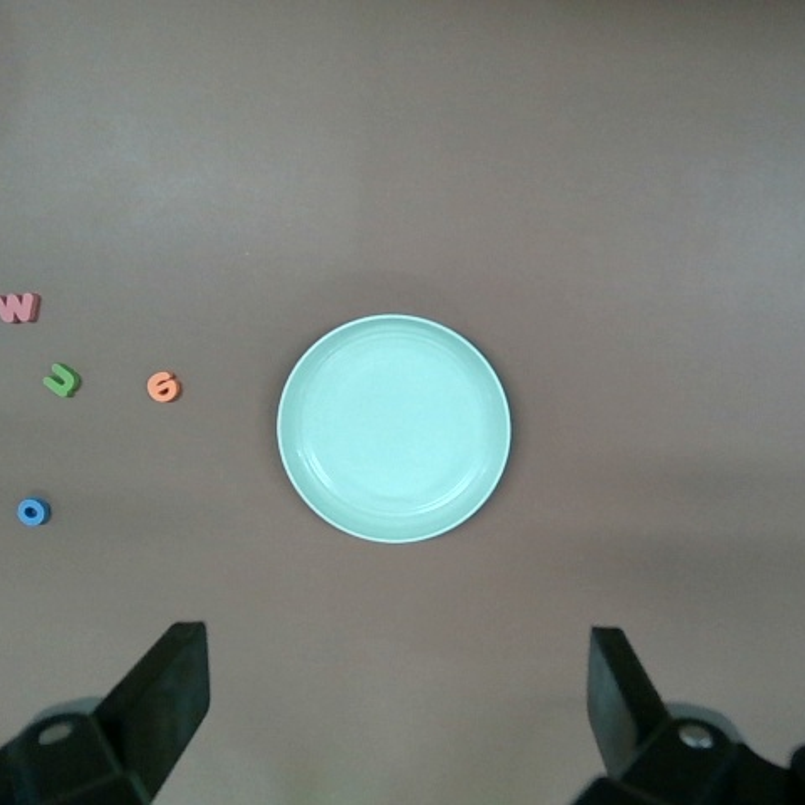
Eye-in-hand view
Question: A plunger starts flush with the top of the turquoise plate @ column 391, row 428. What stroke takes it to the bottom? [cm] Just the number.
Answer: 2

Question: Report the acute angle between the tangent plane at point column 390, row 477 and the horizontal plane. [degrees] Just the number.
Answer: 1

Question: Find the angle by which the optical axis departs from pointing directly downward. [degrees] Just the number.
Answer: 10

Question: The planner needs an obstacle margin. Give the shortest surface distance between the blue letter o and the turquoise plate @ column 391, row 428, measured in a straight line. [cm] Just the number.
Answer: 23

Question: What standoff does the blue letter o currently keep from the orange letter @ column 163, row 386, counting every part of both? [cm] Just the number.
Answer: 15

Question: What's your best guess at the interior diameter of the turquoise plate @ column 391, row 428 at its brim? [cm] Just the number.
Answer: 19

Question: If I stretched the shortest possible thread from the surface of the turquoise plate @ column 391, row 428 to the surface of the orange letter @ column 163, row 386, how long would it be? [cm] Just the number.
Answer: 9

